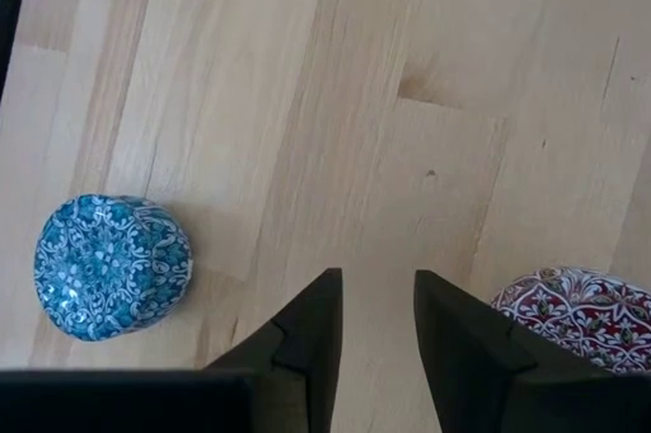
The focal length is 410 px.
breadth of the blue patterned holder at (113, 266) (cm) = 6.4
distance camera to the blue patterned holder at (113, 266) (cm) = 16.1
